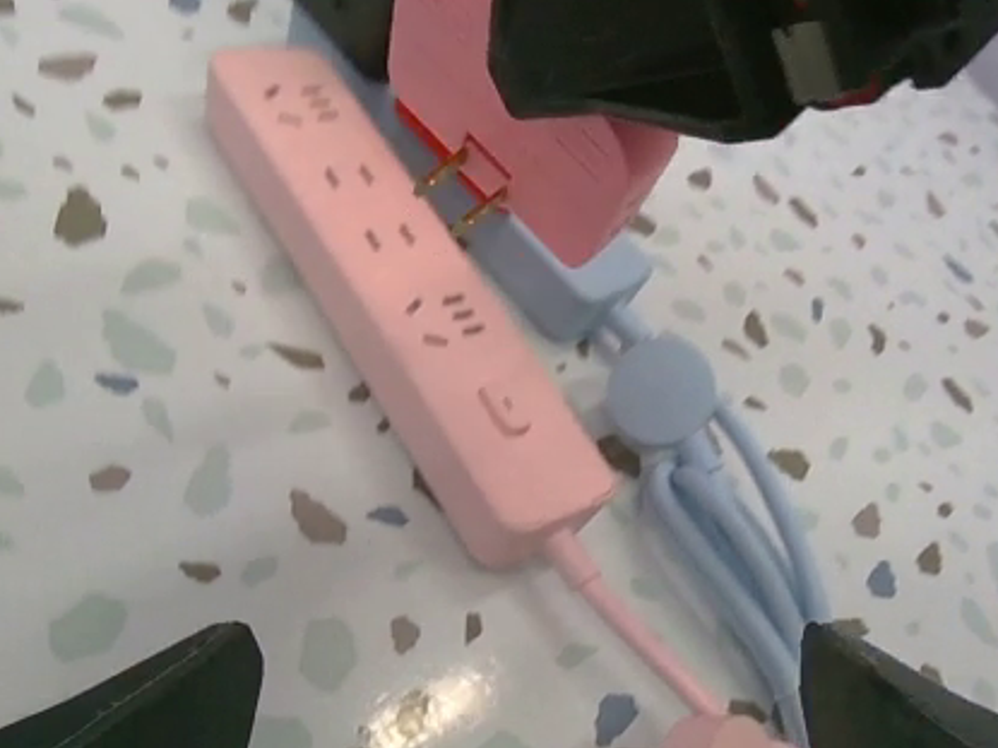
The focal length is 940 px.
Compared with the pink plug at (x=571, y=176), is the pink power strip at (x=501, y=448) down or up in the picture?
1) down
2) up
1
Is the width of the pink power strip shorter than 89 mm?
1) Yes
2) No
1
